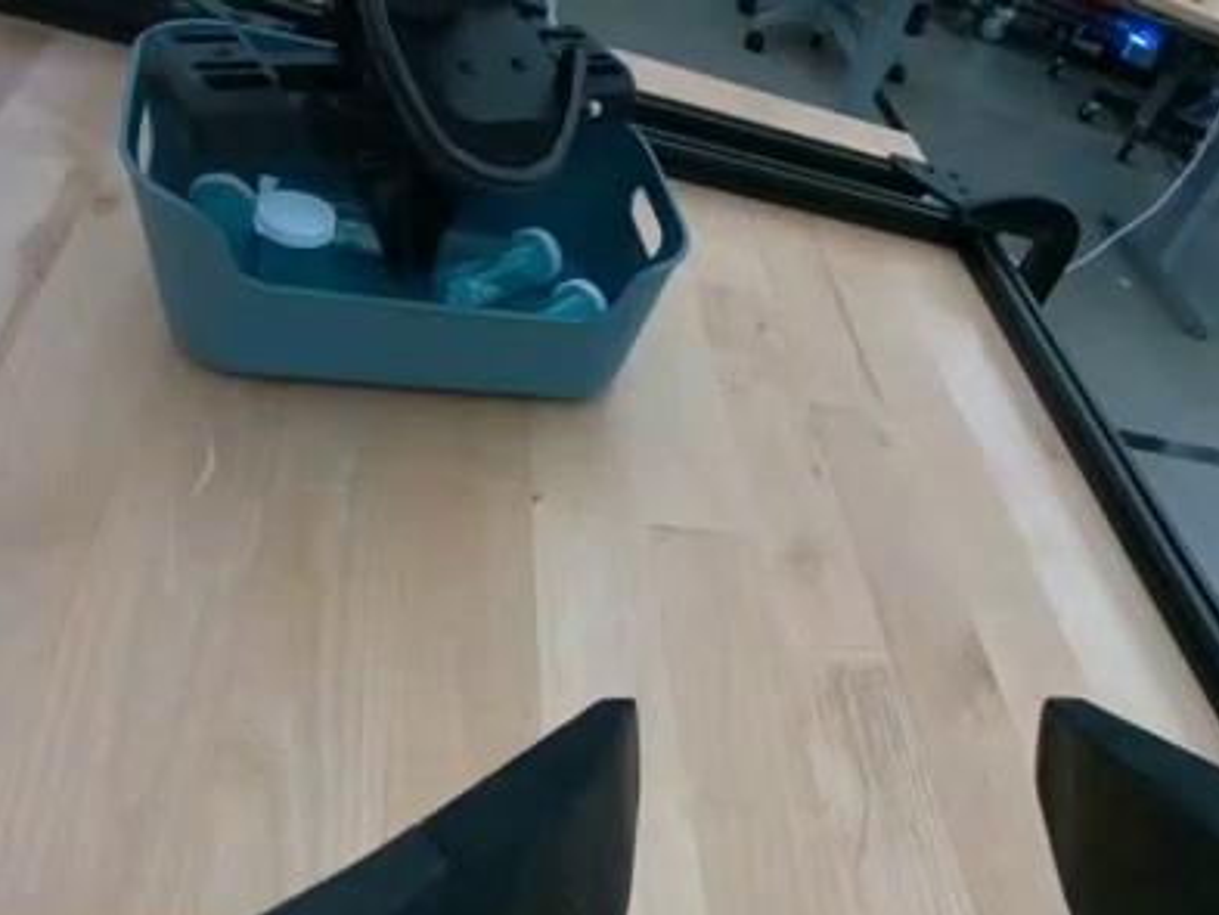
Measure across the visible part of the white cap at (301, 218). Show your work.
True size: about 2.8 cm
Opposite edges: (255, 218), (336, 218)
Size in pixels = 336 - 255 = 81 px
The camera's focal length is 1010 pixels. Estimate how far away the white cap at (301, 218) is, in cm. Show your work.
Distance from the camera = focal length * true size / size in pixels = 1010 * 2.8 / 81 = 34.9 cm
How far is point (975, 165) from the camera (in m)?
3.258
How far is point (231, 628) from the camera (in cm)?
31.0
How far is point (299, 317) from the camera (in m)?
0.371
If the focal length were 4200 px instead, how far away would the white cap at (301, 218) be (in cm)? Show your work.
Distance from the camera = focal length * true size / size in pixels = 4200 * 2.8 / 81 = 145.2 cm
